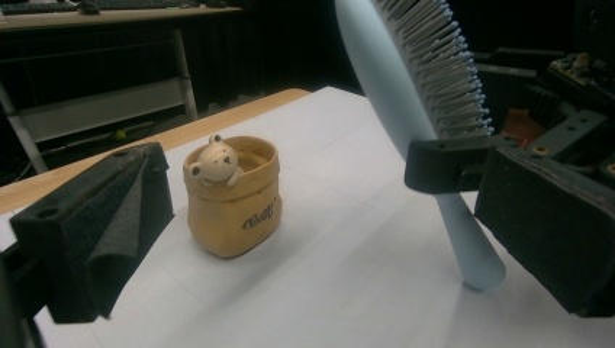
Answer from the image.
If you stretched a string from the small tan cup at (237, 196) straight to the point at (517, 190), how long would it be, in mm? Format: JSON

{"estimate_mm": 194}

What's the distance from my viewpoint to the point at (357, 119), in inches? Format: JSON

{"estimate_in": 20.3}

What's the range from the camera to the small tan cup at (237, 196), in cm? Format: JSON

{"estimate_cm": 23.9}

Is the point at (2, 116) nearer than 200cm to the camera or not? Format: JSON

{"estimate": true}

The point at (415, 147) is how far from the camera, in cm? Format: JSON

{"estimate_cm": 12.5}

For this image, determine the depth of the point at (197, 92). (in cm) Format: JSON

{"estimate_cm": 211.2}

